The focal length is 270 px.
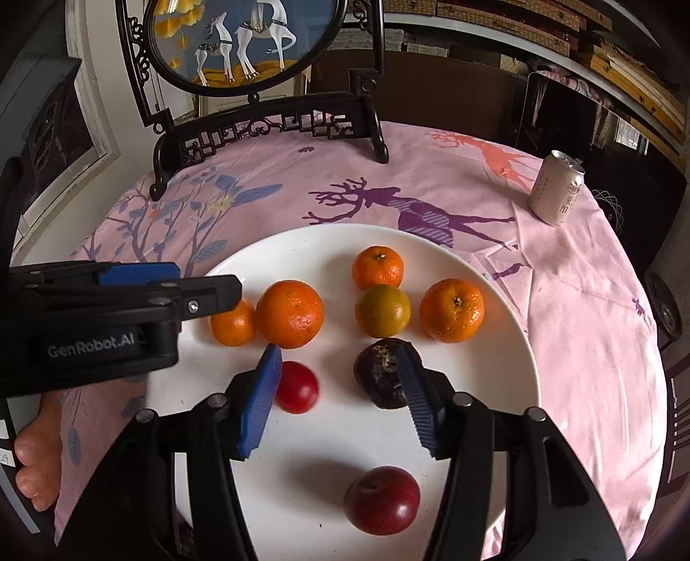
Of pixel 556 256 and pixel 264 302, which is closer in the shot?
pixel 264 302

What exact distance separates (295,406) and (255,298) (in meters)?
0.092

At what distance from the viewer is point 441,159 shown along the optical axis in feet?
1.170

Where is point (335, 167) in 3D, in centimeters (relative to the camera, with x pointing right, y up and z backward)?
(-0.8, 15.7, -34.0)

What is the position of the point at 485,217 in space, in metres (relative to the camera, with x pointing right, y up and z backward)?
(0.165, 0.074, -0.266)

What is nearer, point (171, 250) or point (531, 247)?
point (531, 247)

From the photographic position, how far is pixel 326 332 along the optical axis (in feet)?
0.609

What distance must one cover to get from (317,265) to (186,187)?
29.7cm

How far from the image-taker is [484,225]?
0.839 ft

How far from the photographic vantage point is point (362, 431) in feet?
0.470

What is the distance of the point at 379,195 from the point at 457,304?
179 mm

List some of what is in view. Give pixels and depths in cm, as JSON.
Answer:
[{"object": "cherry tomato", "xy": [298, 387], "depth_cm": 14.0}, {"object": "plate", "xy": [496, 360], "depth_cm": 15.2}]

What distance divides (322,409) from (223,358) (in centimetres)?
8.0

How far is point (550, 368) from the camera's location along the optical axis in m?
0.155

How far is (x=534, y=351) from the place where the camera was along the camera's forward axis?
16.6cm

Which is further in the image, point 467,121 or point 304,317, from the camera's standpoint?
point 467,121

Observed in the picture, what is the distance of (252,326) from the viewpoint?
168 mm

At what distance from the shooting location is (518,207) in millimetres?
281
